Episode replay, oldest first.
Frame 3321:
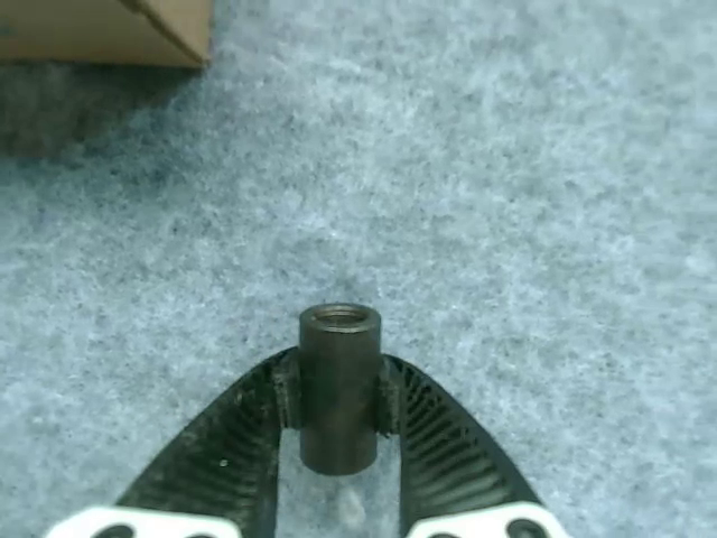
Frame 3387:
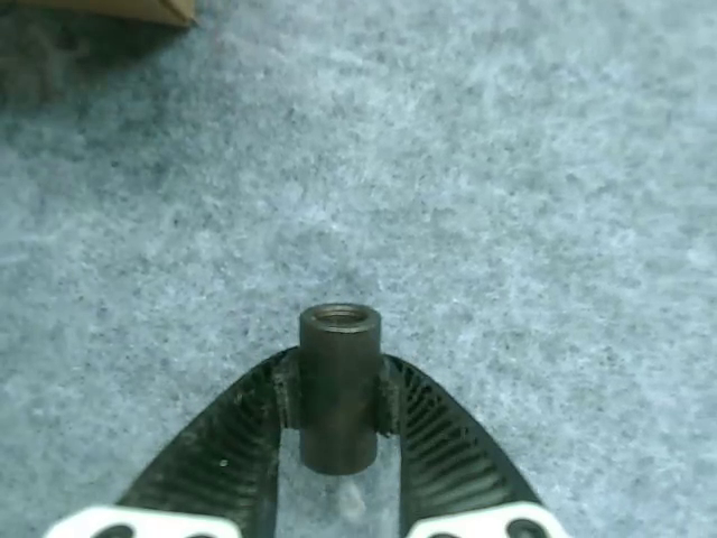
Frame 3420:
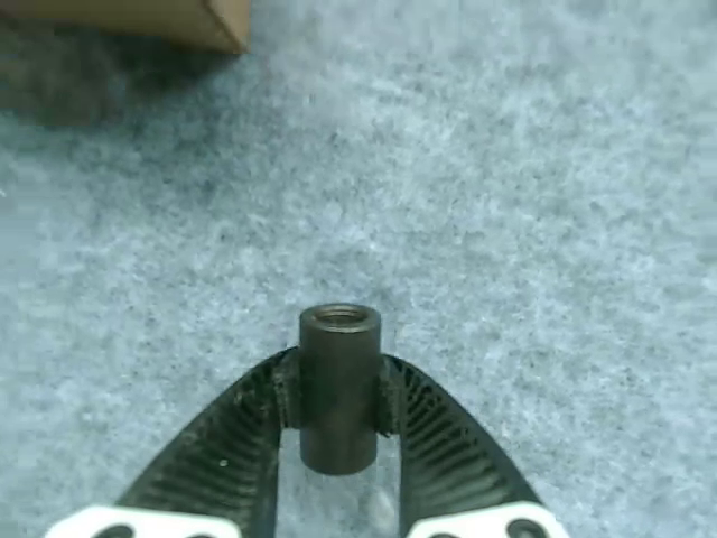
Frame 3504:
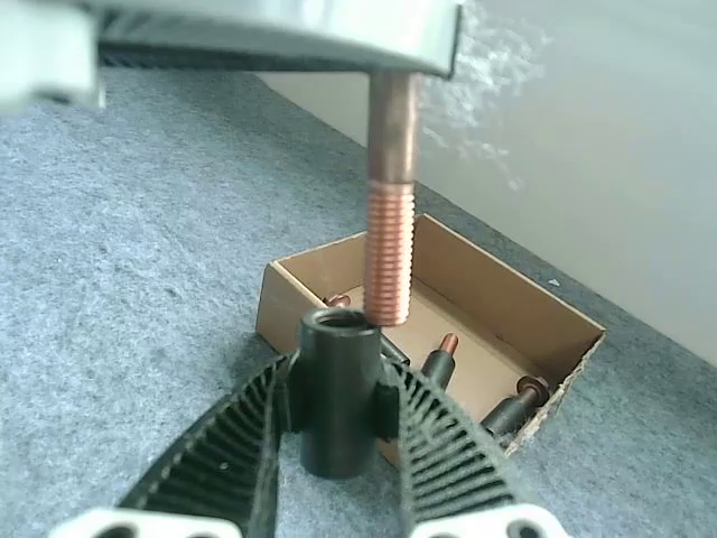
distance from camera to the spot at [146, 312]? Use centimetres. ~28.9 cm.
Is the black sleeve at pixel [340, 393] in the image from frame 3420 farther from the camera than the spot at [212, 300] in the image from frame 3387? No.
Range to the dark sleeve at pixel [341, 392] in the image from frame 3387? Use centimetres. ~10.9 cm.
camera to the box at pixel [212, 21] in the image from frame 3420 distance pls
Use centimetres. ~11.6 cm.
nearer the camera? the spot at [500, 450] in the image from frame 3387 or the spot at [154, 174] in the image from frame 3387 The spot at [500, 450] in the image from frame 3387.
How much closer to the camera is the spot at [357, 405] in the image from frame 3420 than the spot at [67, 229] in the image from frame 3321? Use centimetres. 2.6 cm.
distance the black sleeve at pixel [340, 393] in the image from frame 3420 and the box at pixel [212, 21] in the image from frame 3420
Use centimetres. ~8.9 cm.
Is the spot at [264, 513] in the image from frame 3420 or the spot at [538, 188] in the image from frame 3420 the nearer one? The spot at [264, 513] in the image from frame 3420.
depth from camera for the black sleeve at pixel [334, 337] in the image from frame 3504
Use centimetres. ~10.5 cm.
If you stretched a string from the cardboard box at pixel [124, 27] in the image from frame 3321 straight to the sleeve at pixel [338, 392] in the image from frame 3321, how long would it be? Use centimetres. ~8.8 cm.
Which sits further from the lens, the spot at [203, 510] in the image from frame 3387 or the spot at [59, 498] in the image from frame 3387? The spot at [59, 498] in the image from frame 3387.
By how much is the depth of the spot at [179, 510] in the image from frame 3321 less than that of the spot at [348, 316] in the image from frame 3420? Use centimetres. 3.9 cm.
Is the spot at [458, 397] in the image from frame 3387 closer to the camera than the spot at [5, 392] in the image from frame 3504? Yes.
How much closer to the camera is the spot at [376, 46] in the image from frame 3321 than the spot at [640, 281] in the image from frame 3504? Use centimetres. 31.3 cm.
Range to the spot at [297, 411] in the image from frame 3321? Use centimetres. ~11.4 cm.
